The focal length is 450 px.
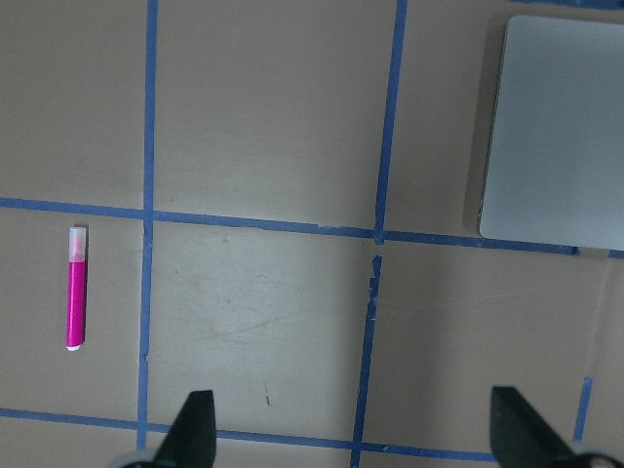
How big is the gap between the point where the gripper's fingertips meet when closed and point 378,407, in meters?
0.367

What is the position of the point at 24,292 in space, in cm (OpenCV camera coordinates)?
(-31.4, 6.1, 48.9)

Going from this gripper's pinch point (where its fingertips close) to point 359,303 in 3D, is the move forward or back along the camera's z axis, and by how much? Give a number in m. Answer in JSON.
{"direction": "forward", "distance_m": 0.321}

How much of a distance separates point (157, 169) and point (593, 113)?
435 mm

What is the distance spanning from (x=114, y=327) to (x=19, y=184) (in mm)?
179

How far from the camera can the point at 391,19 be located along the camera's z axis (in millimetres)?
437

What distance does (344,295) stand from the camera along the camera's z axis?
0.480 meters

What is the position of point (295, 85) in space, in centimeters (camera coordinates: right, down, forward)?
(-1.9, -15.0, 44.9)

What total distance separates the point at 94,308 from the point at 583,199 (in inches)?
20.51

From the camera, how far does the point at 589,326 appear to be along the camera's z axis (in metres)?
0.477

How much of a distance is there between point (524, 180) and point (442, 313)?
15.8 cm

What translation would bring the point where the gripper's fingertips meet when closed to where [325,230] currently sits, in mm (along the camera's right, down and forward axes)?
(-1, -63, 310)

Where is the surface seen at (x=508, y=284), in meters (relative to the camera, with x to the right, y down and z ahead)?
(0.203, 0.051, 0.473)

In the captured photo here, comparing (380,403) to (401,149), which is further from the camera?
(380,403)

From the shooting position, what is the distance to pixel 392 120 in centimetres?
45.2

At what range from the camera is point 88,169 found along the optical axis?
1.532 feet

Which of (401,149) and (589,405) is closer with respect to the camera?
(401,149)

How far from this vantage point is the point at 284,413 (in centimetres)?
50.2

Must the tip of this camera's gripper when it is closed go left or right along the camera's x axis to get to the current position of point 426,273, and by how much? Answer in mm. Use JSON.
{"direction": "right", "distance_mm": 105}

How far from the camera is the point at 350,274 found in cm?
47.7

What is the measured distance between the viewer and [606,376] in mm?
485

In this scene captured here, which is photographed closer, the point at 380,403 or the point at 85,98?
the point at 85,98

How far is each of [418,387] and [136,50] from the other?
1.497ft

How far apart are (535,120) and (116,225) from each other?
0.437m

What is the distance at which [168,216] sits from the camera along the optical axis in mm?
472
